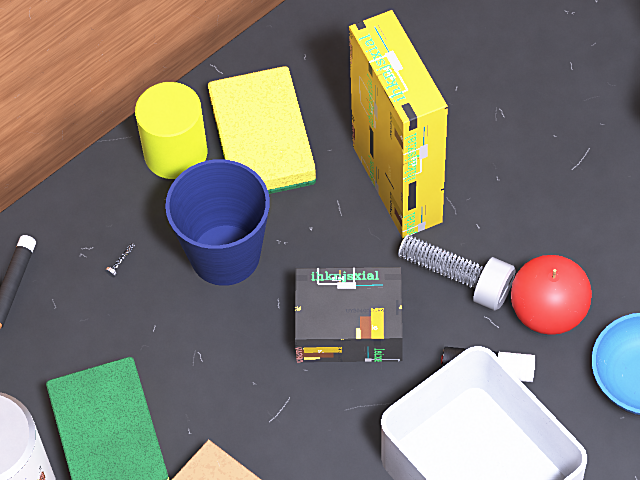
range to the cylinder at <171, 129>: 1.6 m
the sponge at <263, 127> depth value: 1.6 m
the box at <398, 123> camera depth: 1.5 m
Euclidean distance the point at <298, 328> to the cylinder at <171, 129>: 0.2 m
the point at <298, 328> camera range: 1.5 m
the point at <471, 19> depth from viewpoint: 1.7 m
